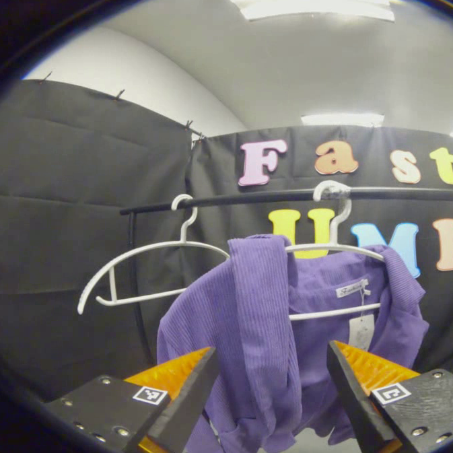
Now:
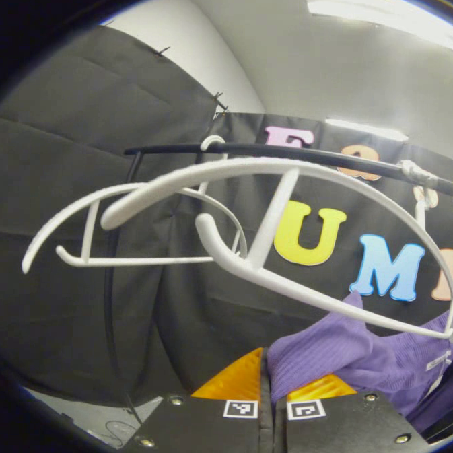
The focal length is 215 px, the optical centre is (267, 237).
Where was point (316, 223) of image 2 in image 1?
[307, 224]
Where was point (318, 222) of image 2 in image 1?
[309, 223]
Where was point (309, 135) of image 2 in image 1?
[282, 144]
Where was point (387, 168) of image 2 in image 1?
[303, 194]
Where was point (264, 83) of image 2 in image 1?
[230, 98]
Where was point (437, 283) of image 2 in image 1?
[440, 254]
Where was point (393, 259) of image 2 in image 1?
[388, 241]
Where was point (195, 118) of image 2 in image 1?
[174, 152]
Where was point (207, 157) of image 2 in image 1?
[195, 186]
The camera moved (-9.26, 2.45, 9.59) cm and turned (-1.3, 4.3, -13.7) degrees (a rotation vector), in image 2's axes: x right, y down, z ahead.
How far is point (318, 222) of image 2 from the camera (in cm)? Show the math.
In image 1: (309, 223)
Lens distortion: small
With the camera's turn undone = (309, 223) rotated by (1.3, -4.3, 13.7) degrees = (295, 227)
Parallax in x = 295 - 318 = -23 px
Pixels from centre = 295 - 267 = 28 px
Depth = (focal length · move right - pixels from centre · move ahead) / parallax = (215 · (-9.26) - 28 · 9.59) / (-23) = (-1990.9 - 268.52) / (-23) = -2259.42 / (-23) = 98.2 cm
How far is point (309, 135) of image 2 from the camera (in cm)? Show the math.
In image 1: (282, 144)
Lens distortion: too large to triangulate
Depth by eye ≈ 111.3 cm
